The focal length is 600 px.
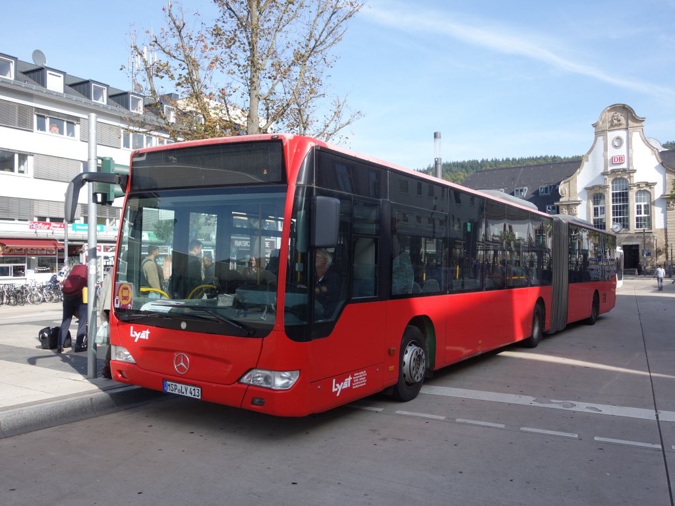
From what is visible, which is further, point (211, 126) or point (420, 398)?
point (211, 126)

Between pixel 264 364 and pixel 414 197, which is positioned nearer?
pixel 264 364

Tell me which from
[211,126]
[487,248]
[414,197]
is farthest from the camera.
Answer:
[211,126]

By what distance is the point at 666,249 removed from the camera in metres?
69.2

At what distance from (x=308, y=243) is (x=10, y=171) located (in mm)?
35968

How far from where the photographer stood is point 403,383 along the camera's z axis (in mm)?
7344

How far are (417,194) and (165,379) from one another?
3.77 meters

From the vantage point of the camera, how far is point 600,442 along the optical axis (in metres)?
5.99

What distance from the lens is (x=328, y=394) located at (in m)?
5.82

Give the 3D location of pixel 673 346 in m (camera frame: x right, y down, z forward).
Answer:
(7.17, 2.01, 12.90)

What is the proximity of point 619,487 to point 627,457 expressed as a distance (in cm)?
85

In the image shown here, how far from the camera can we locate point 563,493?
4629 millimetres

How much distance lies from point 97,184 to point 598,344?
35.6 feet

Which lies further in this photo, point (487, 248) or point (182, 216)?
point (487, 248)

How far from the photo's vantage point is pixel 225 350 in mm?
5633

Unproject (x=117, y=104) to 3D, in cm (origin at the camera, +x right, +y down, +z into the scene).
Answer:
(-1634, -1101, 4475)

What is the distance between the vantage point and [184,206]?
20.2 feet

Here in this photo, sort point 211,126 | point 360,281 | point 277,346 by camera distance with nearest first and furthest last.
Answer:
point 277,346
point 360,281
point 211,126

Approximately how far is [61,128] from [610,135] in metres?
61.3

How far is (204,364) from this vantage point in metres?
5.79

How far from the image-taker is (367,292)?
21.1ft

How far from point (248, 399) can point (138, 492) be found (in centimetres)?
131

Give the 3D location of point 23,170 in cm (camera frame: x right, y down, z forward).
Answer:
(-1895, -499, 3644)
